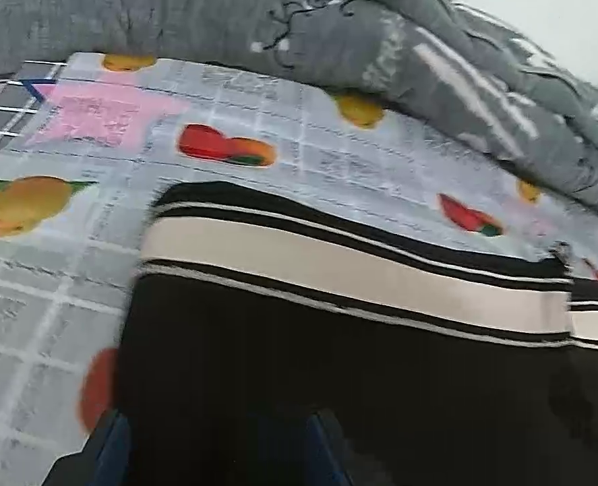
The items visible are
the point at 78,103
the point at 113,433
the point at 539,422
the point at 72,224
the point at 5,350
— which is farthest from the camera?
the point at 78,103

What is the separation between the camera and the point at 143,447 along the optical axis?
0.408 feet

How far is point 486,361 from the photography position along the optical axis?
0.204 metres

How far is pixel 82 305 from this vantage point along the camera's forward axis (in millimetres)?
179

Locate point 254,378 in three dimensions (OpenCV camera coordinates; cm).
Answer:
(-1.7, 5.3, 15.7)

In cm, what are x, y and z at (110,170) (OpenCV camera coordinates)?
(-12.8, -5.4, 26.6)

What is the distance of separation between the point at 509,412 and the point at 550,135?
0.386 m

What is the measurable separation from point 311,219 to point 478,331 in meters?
0.112

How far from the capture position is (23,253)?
0.190 meters

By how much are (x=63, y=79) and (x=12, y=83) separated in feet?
0.181

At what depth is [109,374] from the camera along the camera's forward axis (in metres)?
0.158

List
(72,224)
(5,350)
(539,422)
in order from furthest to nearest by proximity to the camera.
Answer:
1. (72,224)
2. (539,422)
3. (5,350)

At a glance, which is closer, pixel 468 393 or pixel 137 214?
pixel 468 393

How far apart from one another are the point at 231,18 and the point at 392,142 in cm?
21.3

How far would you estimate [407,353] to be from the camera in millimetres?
192

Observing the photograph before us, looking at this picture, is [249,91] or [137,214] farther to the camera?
[249,91]

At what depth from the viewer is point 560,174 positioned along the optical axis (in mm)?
458

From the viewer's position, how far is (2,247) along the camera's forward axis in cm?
18.9

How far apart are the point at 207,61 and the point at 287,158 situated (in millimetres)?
165

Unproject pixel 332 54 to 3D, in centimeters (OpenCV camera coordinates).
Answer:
(4.2, -19.9, 40.8)

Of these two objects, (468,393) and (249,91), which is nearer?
(468,393)

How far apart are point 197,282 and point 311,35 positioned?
0.334 meters

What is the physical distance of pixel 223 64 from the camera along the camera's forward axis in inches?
16.62
